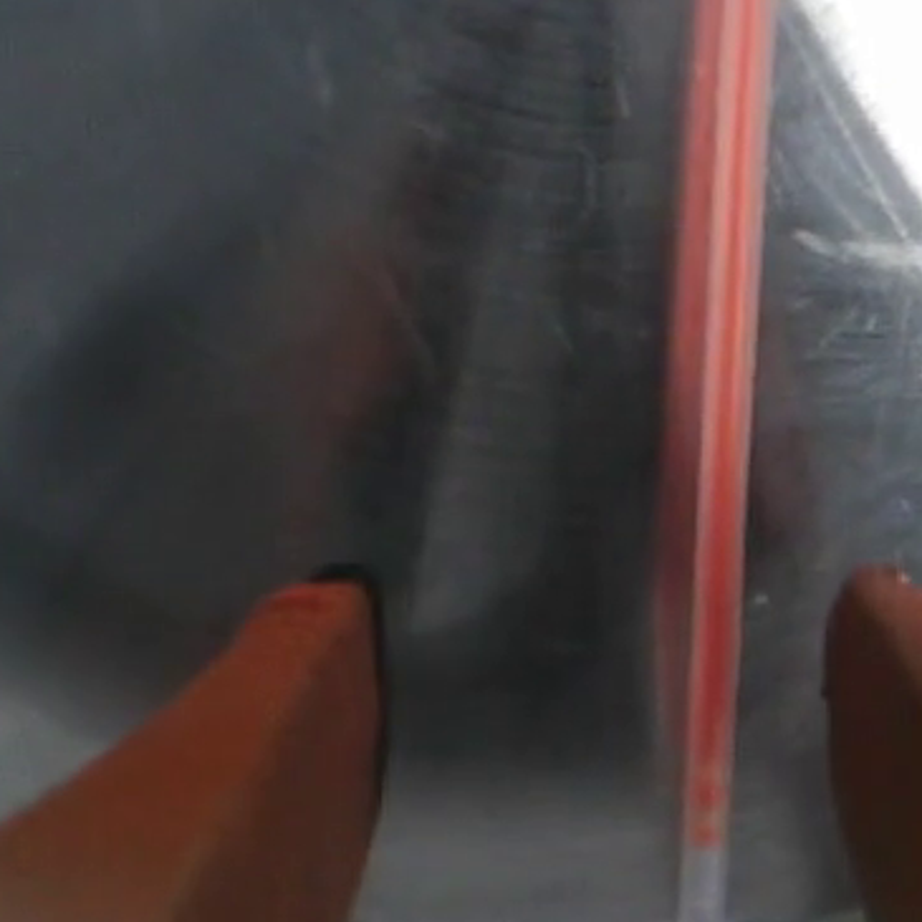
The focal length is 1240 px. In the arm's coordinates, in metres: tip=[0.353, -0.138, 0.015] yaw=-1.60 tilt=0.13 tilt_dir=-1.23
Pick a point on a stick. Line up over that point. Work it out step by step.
Stick: pixel (716, 357)
Where the gripper would land: (596, 548)
Gap right in the image ~ 0.013 m
Gap up in the image ~ 0.022 m
Image right, in the arm's axes = (cos(yaw), sin(yaw)) = (cos(-1.60), sin(-1.60)) = (-0.029, -1.000)
Image up, in the arm's axes = (-sin(yaw), cos(yaw)) = (1.000, -0.029)
Move = gap right * image right + gap up * image up = 0.013 * (-0.029, -1.000) + 0.022 * (1.000, -0.029) = (0.022, -0.014) m
New position = tip + move = (0.353, -0.138) + (0.022, -0.014) = (0.375, -0.152) m
Length of the move = sqrt(0.022**2 + (-0.014)**2) = 0.026 m
Already lined up (within 0.02 m)? 0.026 >= 0.02, so no
